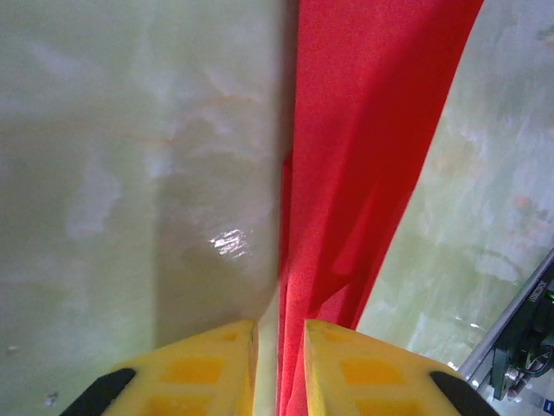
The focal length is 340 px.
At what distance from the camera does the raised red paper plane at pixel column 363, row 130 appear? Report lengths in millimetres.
About 108 millimetres.
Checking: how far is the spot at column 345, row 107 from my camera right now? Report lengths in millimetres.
About 100 millimetres.
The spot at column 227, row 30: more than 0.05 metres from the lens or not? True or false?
True.
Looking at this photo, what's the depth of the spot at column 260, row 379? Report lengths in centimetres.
About 10.4 centimetres.
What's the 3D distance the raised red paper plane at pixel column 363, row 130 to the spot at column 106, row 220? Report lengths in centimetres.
About 7.9 centimetres.
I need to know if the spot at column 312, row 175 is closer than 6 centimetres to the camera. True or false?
False.
